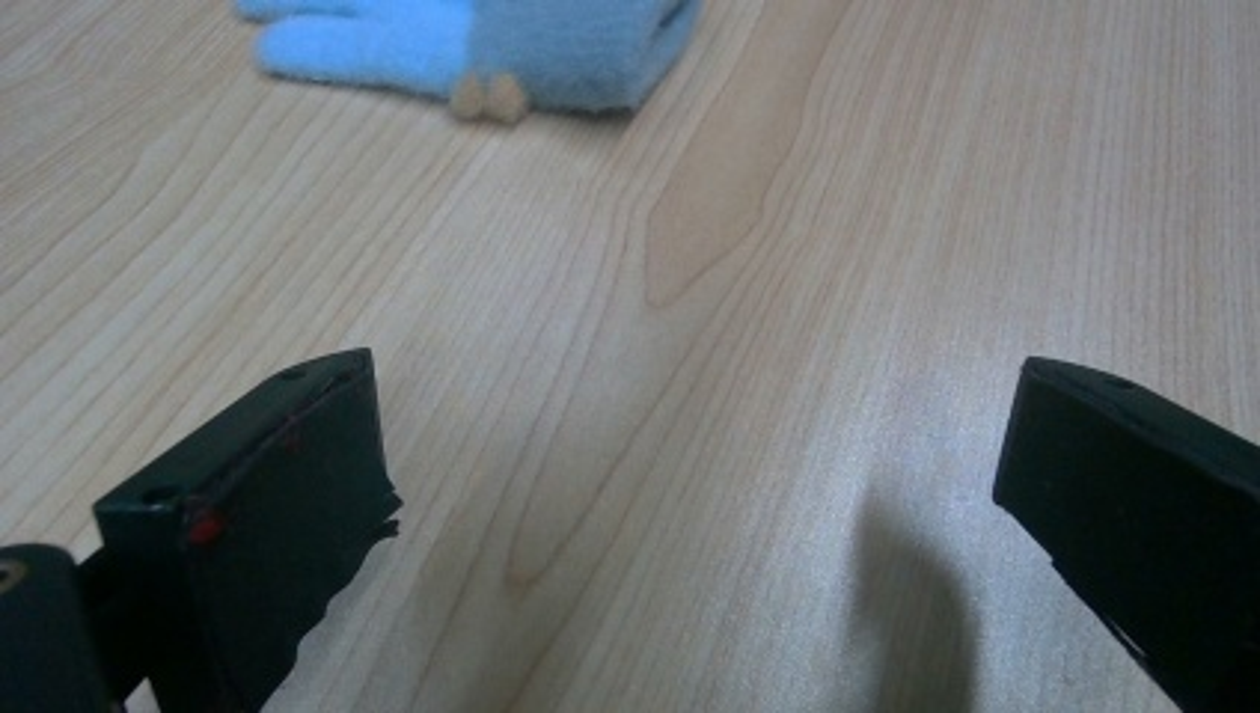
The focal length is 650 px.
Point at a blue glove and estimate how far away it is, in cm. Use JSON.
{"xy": [580, 54], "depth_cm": 14.4}
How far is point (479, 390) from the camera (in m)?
0.120
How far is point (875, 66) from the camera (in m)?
0.166
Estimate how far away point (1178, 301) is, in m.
0.129
